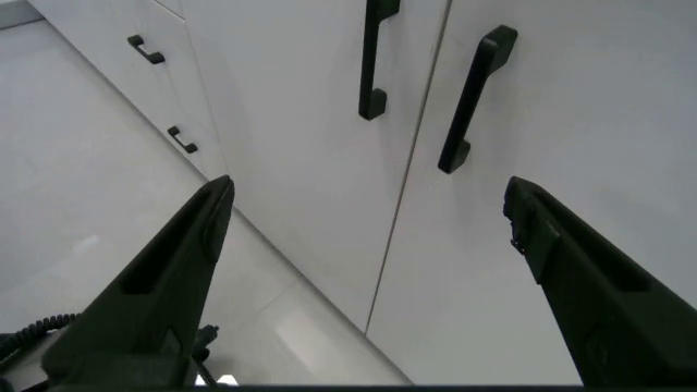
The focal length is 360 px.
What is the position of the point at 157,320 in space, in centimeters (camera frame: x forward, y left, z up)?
(7.3, 3.8, -2.5)

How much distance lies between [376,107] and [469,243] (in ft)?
0.442

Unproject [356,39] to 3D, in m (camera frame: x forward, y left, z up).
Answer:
(0.269, -0.010, 0.119)

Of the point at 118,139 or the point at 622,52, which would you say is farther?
the point at 118,139

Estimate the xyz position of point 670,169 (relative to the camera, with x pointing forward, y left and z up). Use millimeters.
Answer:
(161, -150, 12)

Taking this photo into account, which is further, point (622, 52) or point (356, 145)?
point (356, 145)

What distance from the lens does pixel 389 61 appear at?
25.7cm

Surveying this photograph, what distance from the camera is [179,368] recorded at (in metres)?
0.060

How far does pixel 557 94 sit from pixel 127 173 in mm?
1088

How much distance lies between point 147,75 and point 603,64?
0.850 meters

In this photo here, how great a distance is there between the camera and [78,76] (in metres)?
1.238

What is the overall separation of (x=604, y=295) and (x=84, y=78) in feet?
5.133

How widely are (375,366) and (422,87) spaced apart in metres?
0.613

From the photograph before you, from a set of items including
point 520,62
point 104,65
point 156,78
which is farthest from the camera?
point 104,65

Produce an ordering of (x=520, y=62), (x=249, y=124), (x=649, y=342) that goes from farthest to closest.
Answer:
(x=249, y=124) > (x=520, y=62) > (x=649, y=342)

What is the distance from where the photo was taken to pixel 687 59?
0.138m

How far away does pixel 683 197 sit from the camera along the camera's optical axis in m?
0.162

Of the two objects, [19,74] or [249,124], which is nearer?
[249,124]

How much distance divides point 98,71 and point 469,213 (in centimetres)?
145.1

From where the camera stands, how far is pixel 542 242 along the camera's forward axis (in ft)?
0.323

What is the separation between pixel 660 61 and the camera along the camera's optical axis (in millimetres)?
144

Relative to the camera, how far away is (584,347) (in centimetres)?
8.2

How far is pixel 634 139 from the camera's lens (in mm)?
165
